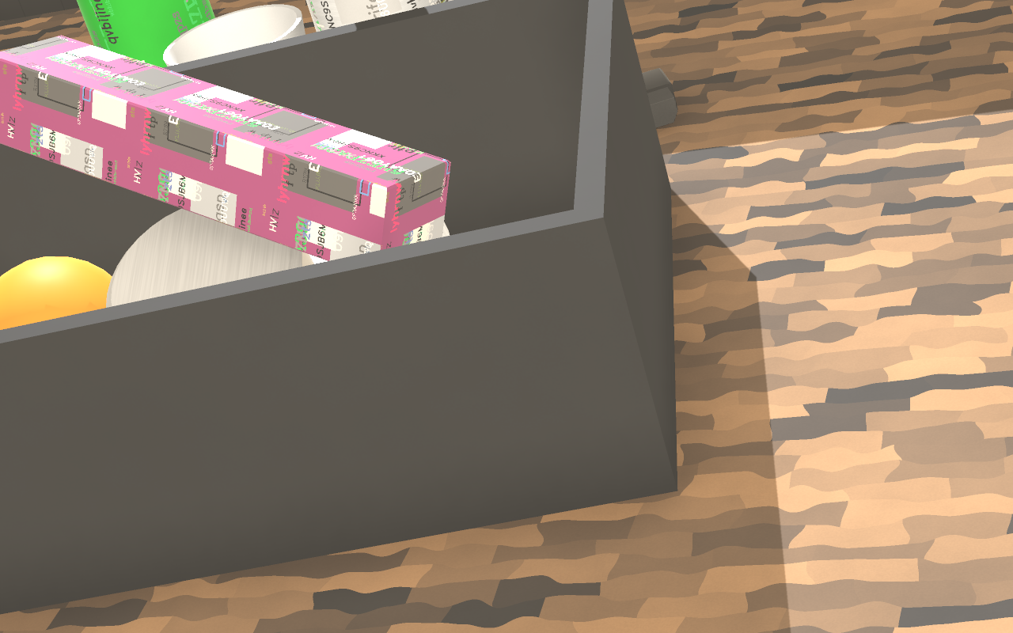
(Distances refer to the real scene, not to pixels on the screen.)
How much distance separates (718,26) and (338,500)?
0.484 meters

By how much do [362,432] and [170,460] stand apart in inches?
3.00

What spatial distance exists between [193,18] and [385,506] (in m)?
0.481

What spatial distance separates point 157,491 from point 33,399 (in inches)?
2.35

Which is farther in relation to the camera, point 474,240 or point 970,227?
point 970,227

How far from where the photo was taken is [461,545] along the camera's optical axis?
0.765 m

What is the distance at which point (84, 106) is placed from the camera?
818mm

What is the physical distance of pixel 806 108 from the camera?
102.1 centimetres

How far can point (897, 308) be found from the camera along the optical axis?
83.0 centimetres

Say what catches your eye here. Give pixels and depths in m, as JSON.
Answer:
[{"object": "box", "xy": [218, 151], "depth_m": 0.789}]

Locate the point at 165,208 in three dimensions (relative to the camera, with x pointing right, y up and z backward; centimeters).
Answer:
(-17.0, 5.4, -99.3)

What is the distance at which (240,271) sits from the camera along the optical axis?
0.803 m

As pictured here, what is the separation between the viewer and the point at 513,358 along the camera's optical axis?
0.733 meters

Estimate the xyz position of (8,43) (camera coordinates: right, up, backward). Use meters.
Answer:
(-0.371, 0.203, -1.484)

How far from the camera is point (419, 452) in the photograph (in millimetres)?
757

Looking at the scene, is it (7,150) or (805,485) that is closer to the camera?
(805,485)

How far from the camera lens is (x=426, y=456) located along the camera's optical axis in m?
0.757

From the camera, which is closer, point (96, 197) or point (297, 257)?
point (297, 257)
